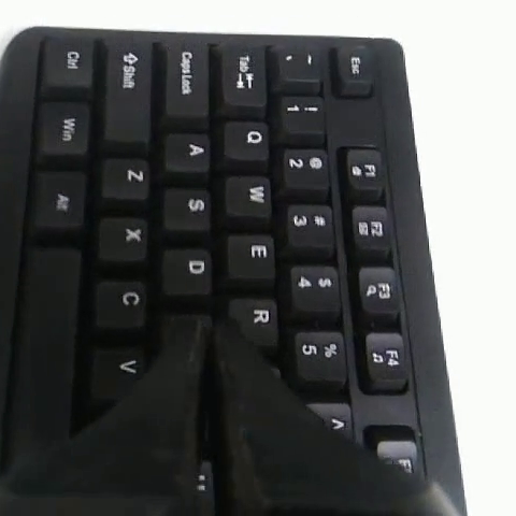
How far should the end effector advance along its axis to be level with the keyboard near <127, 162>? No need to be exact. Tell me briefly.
The gripper's remaining advance to be level with the keyboard near <127, 162> is 6 centimetres.
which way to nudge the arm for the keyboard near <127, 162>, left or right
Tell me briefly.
To center on the keyboard near <127, 162>, the arm must translate left.
